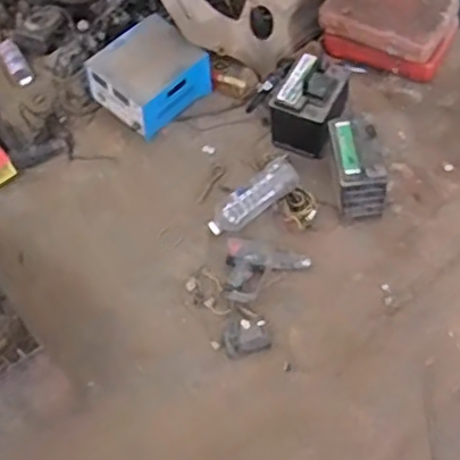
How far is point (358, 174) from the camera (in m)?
1.708
